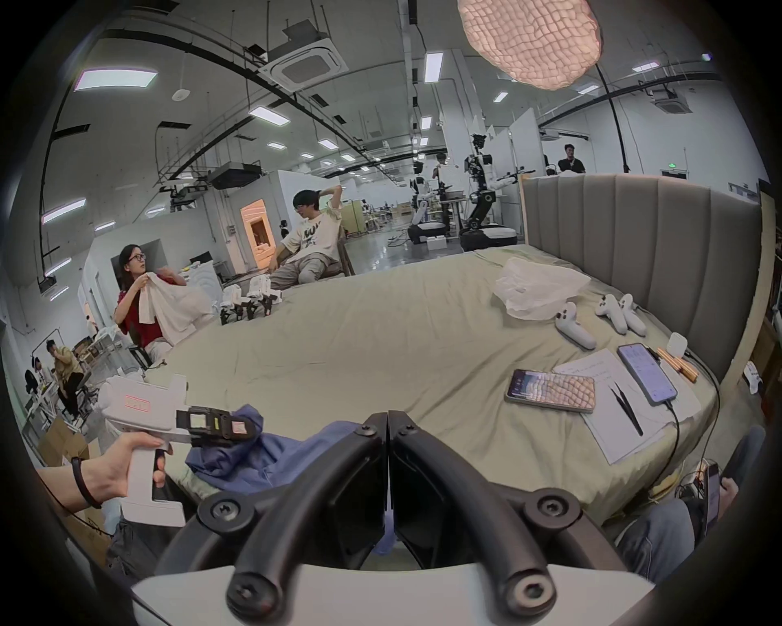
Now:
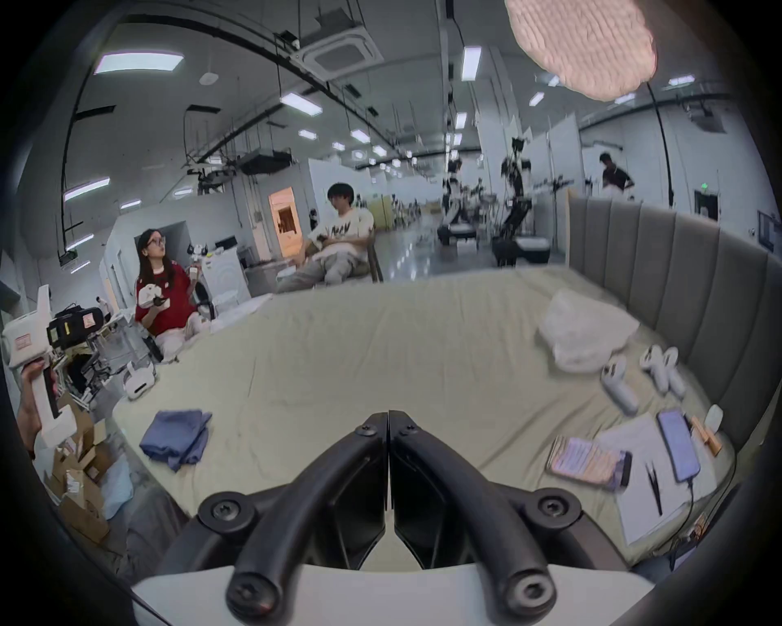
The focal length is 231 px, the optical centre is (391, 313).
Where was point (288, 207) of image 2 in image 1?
[261, 219]
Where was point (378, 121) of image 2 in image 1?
[346, 129]
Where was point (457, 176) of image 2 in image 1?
[423, 176]
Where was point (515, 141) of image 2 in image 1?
[475, 137]
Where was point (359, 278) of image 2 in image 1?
[331, 276]
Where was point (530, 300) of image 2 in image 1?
[487, 273]
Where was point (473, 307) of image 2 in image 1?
[434, 284]
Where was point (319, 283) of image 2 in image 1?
[294, 284]
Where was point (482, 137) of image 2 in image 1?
[447, 137]
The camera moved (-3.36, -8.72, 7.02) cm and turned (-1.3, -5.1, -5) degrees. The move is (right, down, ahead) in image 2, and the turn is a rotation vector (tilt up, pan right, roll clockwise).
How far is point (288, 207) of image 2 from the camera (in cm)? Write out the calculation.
Match in image 1: (261, 219)
Lens distortion: too large to triangulate
Depth by eye ≈ 656.1 cm
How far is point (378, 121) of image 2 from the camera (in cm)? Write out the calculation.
Match in image 1: (346, 129)
Lens distortion: too large to triangulate
Depth by eye ≈ 571.2 cm
